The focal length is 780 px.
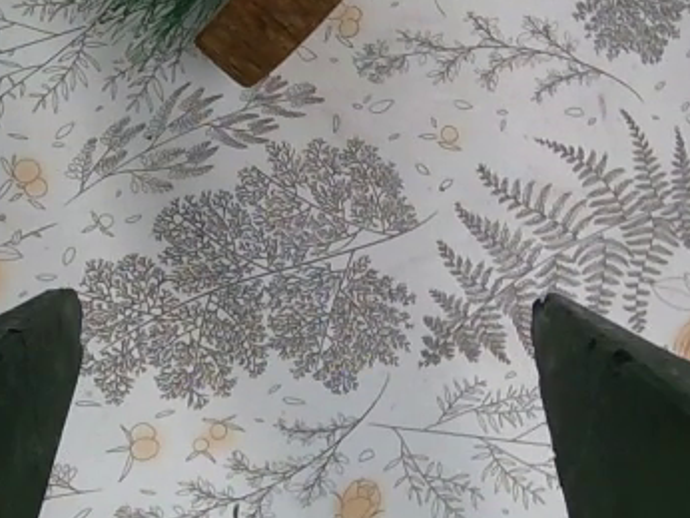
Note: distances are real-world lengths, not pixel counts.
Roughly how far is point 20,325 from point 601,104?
0.294 m

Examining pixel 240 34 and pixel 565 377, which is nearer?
pixel 565 377

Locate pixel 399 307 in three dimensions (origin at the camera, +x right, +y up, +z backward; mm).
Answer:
(23, -20, -335)

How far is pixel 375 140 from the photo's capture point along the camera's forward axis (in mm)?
329

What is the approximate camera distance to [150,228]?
31.3cm

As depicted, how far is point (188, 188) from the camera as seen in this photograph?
315mm

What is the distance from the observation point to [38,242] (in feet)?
1.000

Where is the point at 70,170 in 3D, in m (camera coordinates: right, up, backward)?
(-0.110, 0.036, -0.306)

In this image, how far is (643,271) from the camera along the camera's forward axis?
35.6 centimetres

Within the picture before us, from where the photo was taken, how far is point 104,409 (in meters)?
0.313

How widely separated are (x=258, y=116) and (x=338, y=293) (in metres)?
0.081

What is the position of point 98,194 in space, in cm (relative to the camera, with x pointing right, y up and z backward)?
(-9.9, 2.6, -30.8)

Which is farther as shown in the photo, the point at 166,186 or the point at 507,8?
the point at 507,8

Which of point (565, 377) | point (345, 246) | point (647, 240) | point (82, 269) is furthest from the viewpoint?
point (647, 240)

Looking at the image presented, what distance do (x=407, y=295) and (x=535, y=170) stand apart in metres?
0.079

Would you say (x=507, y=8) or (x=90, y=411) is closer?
(x=90, y=411)

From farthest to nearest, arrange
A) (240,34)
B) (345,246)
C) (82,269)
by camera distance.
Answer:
(345,246) → (82,269) → (240,34)

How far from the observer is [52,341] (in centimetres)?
13.0

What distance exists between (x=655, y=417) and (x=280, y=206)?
0.238 metres

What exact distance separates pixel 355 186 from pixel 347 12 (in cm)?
7.4

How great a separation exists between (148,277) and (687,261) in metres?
0.240

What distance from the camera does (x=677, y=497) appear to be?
93 millimetres

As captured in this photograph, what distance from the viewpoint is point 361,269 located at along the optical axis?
0.331 metres
